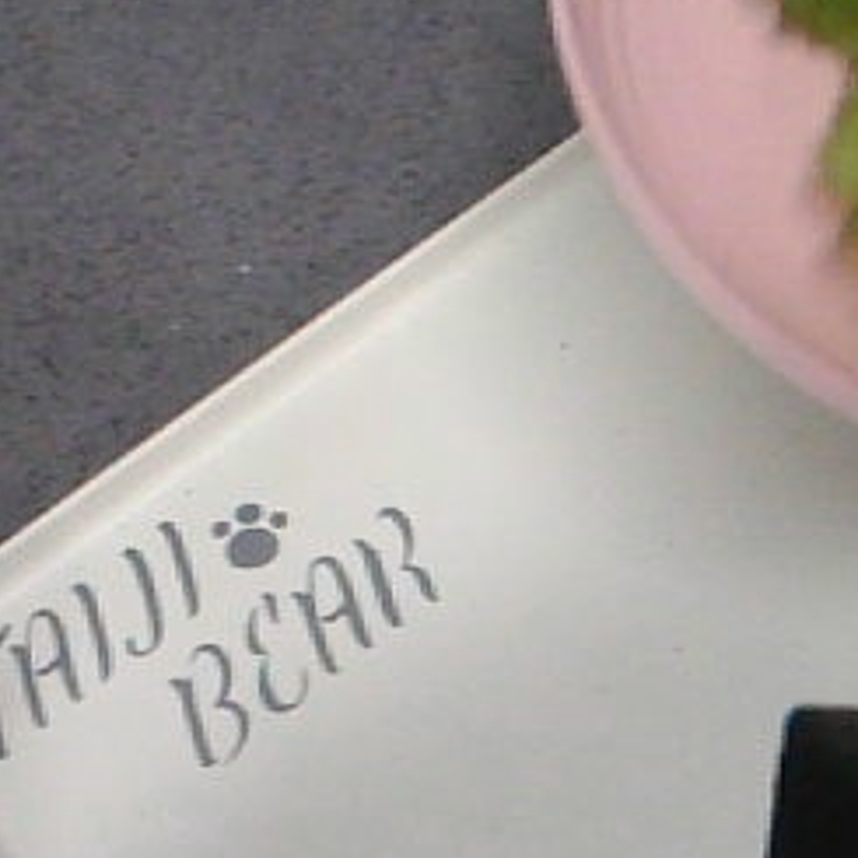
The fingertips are twelve inches off the table.
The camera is seventeen inches above the table.
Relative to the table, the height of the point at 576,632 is zero inches.
